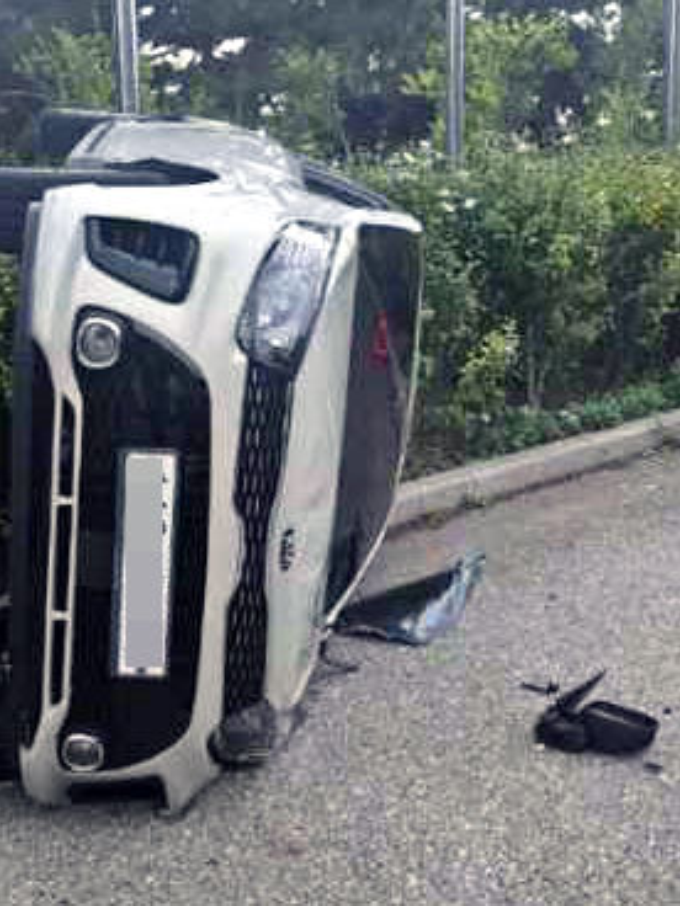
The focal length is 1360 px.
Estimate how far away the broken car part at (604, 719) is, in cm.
349.7
